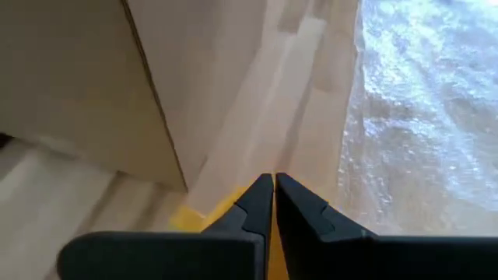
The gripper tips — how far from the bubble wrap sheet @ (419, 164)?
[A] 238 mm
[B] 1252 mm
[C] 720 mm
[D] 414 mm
A
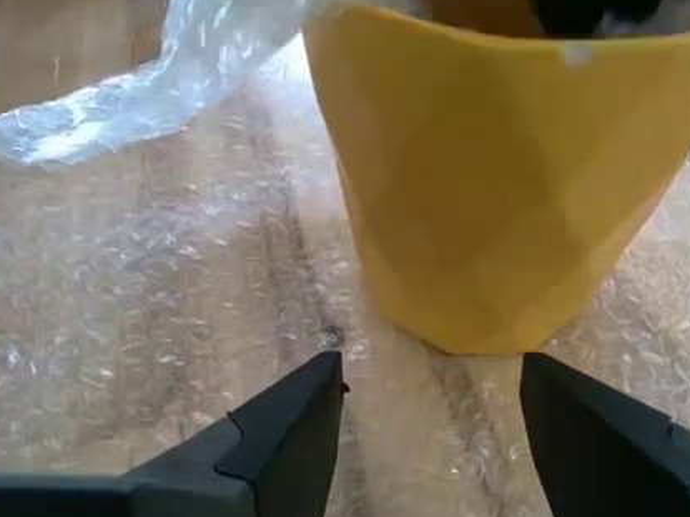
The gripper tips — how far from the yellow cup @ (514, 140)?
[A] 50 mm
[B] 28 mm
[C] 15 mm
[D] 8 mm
A
